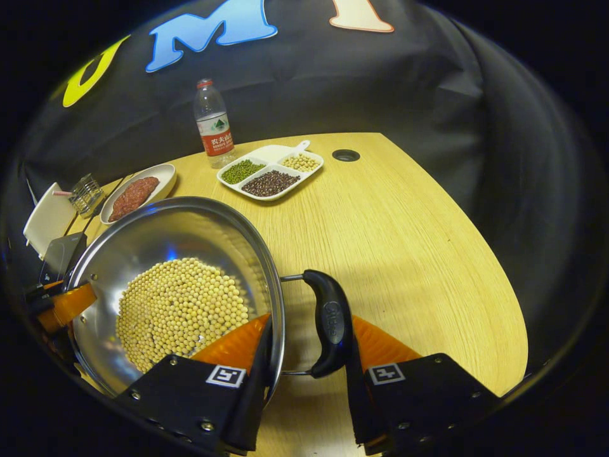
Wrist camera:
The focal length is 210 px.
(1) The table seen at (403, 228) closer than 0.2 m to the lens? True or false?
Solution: False.
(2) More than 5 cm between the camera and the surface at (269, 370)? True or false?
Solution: True.
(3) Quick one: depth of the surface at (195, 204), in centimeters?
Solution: 18.9
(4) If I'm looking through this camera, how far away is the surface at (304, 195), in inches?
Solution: 11.7
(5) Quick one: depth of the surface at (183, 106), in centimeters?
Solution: 36.3
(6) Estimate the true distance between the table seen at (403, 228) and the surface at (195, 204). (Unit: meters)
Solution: 0.244
